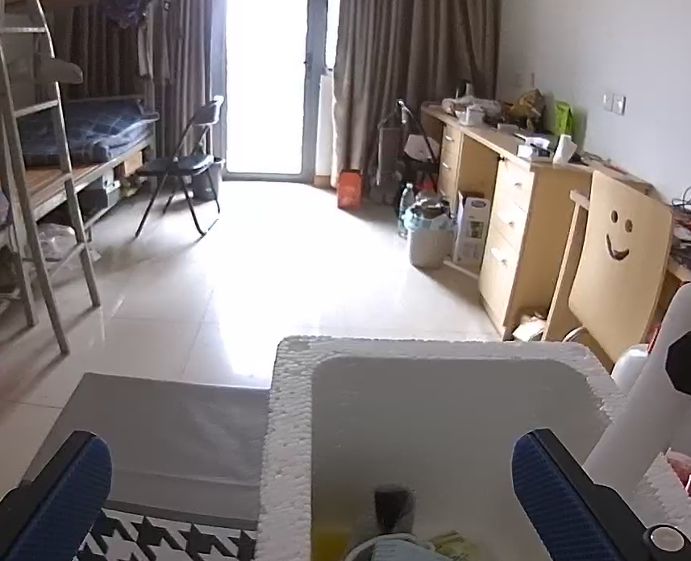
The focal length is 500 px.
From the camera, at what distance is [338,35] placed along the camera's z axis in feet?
10.773

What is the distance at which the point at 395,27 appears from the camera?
10.690ft

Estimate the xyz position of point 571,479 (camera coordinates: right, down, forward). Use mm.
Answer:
(46, 39, 87)

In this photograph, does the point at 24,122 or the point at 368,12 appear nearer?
the point at 24,122

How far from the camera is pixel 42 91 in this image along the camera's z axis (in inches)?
61.15

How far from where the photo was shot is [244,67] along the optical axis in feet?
11.404

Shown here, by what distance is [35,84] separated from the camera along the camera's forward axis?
153.7 centimetres

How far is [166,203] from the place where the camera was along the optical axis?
3202 mm

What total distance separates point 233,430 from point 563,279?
130.6 centimetres

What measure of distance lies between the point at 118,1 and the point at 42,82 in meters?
1.017

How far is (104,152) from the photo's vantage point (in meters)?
2.566

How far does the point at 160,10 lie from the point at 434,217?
234.4 centimetres

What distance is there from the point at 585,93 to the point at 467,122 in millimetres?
675

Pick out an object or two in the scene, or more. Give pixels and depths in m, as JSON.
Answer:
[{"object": "white foam box", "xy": [289, 455], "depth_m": 0.176}]

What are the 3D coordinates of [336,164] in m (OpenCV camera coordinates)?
(-0.060, -0.853, 3.605)

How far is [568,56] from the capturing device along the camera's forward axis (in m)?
2.340

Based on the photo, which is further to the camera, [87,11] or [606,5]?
[87,11]

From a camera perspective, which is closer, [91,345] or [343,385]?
[343,385]
